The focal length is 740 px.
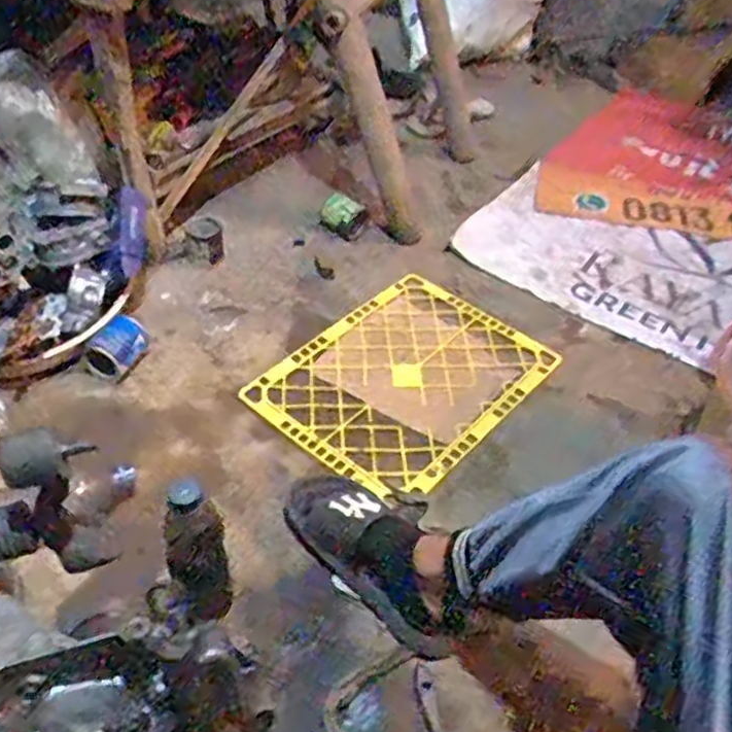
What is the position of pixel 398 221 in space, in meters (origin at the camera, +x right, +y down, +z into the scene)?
(0.059, -0.258, 1.333)

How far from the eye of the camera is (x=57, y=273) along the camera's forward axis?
1154 millimetres

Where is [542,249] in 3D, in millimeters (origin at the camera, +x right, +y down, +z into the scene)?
(328, -217, 1386)

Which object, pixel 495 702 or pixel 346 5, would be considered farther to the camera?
pixel 346 5

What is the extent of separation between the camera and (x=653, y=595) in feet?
2.59

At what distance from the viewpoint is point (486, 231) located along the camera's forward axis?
1364 mm

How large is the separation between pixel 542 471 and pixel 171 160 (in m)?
0.78

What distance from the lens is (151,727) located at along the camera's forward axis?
45.2 centimetres

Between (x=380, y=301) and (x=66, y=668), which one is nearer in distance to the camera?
(x=66, y=668)

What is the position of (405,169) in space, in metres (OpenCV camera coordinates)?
(0.069, -0.348, 1.316)

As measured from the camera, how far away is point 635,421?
1107mm

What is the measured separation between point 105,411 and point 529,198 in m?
0.87

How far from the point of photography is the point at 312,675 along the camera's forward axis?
0.82 metres

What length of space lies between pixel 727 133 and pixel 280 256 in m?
0.96

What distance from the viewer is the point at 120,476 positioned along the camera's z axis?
92.7 cm

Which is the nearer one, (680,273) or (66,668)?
(66,668)

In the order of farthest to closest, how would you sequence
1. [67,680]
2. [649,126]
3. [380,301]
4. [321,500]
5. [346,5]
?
[649,126] > [380,301] > [346,5] > [321,500] > [67,680]

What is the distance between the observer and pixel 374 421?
1087 mm

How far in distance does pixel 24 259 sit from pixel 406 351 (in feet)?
2.00

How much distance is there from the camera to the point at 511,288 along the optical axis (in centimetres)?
130.2

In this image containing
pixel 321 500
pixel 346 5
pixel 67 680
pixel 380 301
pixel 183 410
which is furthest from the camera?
pixel 380 301

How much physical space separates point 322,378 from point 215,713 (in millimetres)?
706

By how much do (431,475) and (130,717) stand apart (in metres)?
0.63
